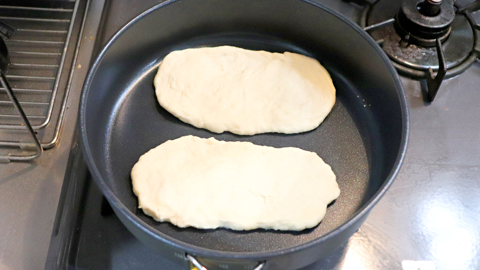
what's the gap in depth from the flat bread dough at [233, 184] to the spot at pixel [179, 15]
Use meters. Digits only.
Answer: 0.070
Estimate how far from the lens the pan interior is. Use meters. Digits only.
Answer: 0.462
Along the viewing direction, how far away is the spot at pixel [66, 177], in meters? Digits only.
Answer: 0.450
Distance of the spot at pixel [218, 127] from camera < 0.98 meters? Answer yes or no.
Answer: Yes
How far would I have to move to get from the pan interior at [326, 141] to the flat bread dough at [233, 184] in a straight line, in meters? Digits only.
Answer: 0.092
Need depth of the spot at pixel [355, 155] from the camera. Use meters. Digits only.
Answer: 0.455
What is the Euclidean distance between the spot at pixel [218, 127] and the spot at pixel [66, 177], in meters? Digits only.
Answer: 0.130
